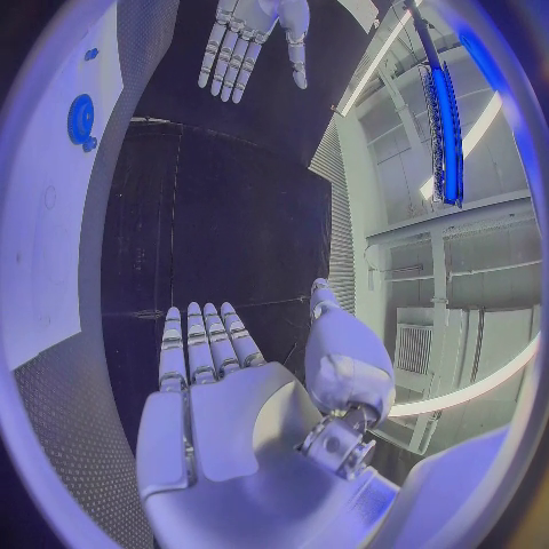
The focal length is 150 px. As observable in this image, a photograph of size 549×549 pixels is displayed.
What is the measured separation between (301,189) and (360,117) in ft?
8.93

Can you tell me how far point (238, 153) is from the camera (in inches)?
30.48

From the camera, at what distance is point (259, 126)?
0.74m

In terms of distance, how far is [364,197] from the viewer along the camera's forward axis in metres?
1.77

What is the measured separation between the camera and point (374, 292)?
69.95 inches

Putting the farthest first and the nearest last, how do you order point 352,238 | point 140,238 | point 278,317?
point 352,238
point 278,317
point 140,238

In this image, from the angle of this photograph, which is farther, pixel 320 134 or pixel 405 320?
pixel 405 320

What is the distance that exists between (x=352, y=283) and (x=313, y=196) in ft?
2.84

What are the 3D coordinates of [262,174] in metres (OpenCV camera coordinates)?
(-0.040, -0.479, 0.857)

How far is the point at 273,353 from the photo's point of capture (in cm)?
89.4

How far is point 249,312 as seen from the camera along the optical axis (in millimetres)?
820

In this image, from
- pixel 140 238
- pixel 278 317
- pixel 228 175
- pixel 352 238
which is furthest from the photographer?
pixel 352 238

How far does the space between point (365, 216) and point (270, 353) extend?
180.6 centimetres

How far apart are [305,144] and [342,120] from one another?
1616 millimetres

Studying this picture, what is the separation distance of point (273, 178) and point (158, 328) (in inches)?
35.99

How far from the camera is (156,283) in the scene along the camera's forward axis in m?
0.58

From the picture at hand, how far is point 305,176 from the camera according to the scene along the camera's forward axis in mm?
1046

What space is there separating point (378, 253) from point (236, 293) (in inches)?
78.79

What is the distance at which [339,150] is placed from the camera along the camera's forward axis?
1538 millimetres

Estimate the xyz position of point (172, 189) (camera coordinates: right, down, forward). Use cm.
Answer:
(-45.9, -32.1, 60.7)

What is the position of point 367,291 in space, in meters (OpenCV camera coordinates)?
(1.216, 0.170, 1.680)

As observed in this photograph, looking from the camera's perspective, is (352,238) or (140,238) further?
(352,238)

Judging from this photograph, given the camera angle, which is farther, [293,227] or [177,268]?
[293,227]
